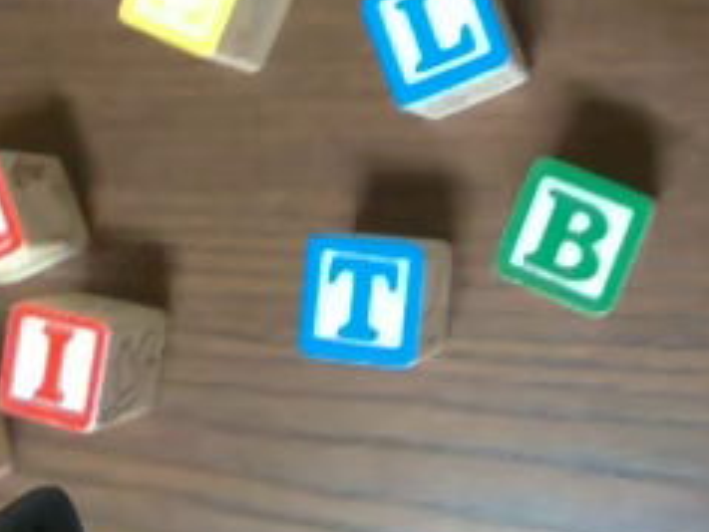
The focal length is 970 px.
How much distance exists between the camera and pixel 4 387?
27.6cm

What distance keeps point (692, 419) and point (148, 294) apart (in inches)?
6.21

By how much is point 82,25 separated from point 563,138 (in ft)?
0.489

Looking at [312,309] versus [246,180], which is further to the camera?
[246,180]

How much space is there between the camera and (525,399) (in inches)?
10.18

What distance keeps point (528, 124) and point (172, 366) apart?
12.4 cm

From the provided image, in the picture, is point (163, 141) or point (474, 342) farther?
point (163, 141)

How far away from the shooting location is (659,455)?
0.247m

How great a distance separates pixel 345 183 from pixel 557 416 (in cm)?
8.6

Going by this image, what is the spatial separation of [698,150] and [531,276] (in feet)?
0.192

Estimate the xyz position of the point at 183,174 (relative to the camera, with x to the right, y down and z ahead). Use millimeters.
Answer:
(-48, -27, 290)

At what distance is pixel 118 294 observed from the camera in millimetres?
298

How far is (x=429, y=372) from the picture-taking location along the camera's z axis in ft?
0.876

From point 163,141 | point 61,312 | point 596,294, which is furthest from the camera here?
point 163,141

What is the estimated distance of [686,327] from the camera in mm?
243

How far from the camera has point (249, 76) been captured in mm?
282

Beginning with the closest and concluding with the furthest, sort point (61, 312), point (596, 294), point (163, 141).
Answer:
1. point (596, 294)
2. point (61, 312)
3. point (163, 141)

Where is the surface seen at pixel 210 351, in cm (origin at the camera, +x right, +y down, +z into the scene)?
(-4.0, 2.4, 28.9)

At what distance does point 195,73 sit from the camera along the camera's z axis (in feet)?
0.942

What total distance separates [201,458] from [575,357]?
0.367ft

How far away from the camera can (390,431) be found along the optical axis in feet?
0.890

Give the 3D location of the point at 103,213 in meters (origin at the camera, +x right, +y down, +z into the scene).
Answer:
(-0.073, -0.016, 0.299)

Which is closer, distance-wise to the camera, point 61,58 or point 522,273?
point 522,273
